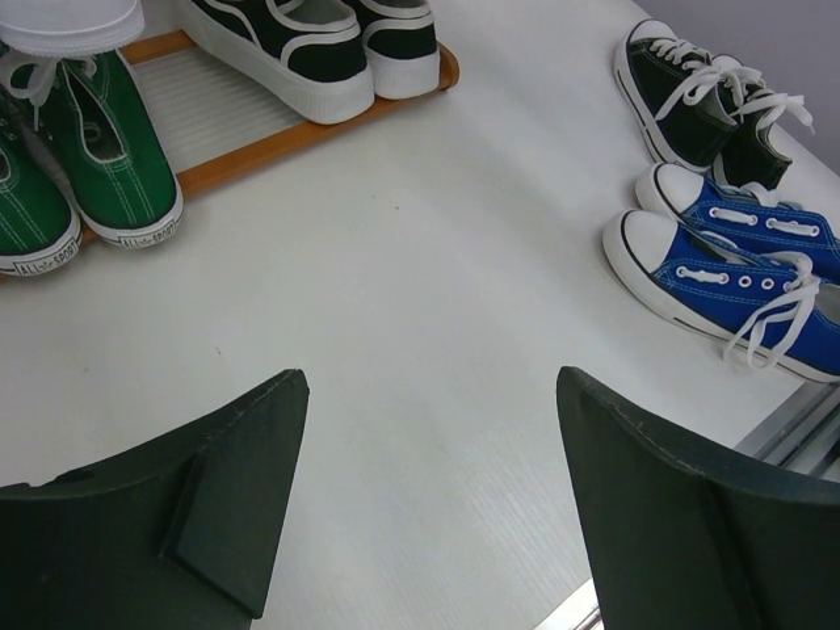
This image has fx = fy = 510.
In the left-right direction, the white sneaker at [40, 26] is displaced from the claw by one hundred ninety-six millimetres left.
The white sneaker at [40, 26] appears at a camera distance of two hundred fifty-four millimetres.
